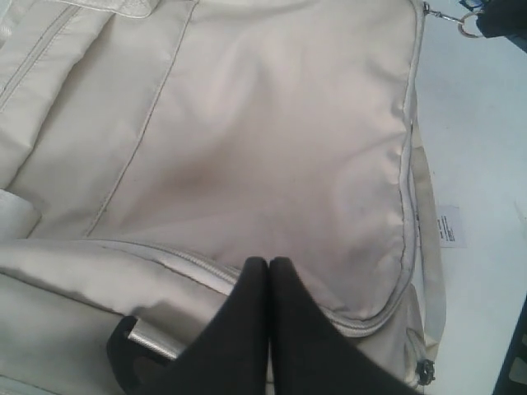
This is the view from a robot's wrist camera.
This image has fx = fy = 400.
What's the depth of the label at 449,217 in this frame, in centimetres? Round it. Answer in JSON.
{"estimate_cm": 47}

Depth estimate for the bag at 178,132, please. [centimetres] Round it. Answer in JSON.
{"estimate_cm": 32}

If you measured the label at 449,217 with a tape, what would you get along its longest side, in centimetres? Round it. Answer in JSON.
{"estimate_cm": 5}

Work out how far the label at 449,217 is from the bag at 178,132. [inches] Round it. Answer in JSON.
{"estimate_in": 13}

